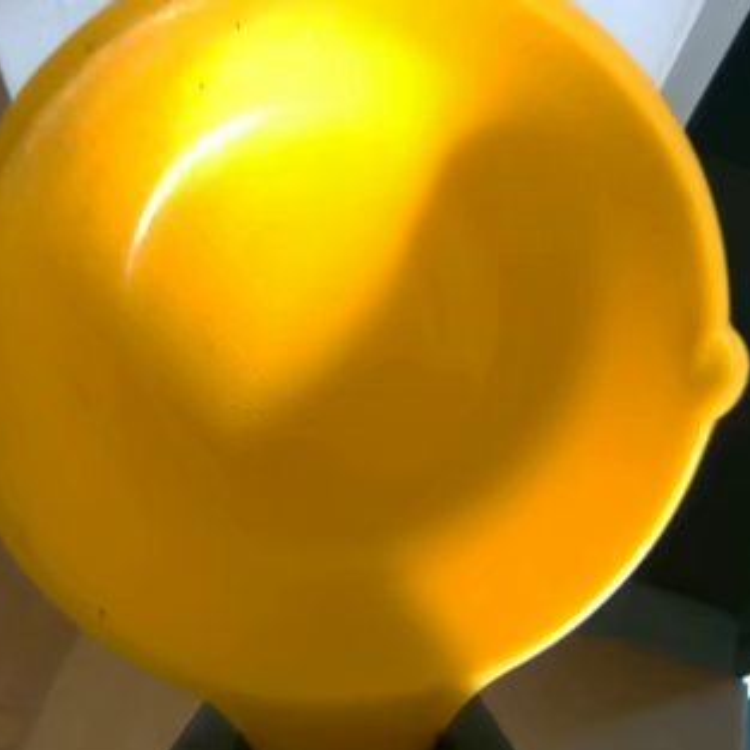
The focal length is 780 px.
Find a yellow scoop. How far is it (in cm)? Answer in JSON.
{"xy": [331, 363], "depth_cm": 9.2}
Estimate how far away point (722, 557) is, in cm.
103.2
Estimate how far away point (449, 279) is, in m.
0.090
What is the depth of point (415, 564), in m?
0.087
